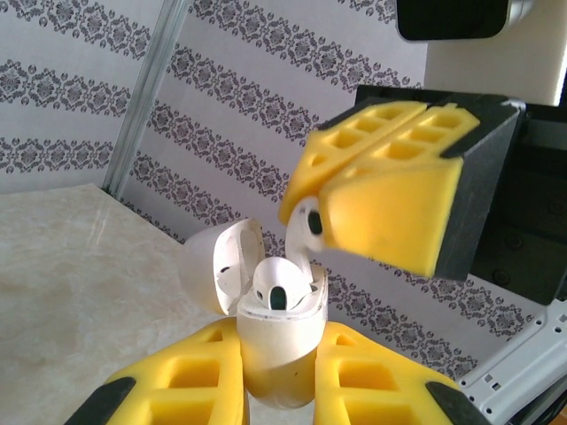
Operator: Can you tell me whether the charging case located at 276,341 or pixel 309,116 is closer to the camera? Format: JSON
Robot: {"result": "charging case located at 276,341"}
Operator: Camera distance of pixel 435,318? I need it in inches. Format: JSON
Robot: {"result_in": 27.1}
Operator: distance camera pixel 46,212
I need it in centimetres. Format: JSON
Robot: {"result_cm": 64.2}
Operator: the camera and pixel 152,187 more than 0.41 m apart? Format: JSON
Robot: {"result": true}
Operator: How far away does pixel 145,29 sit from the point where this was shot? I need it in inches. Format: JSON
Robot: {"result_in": 28.7}
